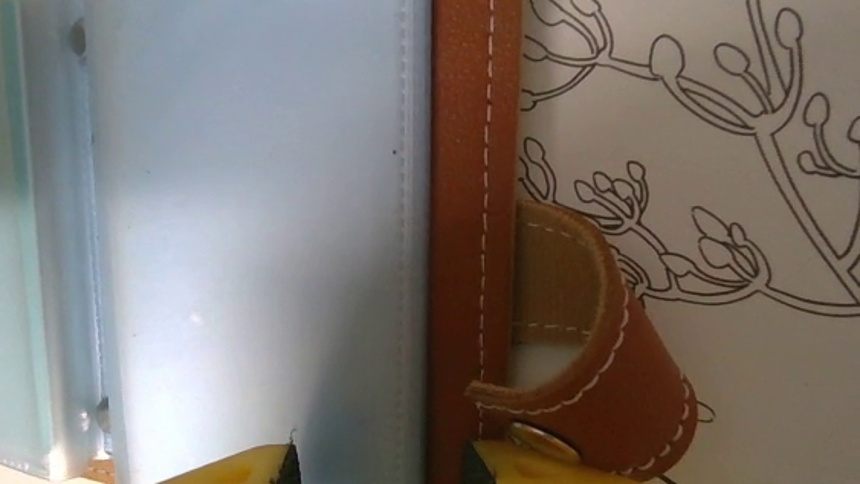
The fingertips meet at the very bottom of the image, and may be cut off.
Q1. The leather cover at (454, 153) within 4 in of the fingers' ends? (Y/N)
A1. Y

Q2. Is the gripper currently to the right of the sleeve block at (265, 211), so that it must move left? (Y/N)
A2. Y

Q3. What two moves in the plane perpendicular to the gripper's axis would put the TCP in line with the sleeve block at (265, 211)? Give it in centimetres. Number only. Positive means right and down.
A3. (-1.8, -3.8)

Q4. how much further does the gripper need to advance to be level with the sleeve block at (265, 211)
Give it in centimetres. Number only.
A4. 1.4

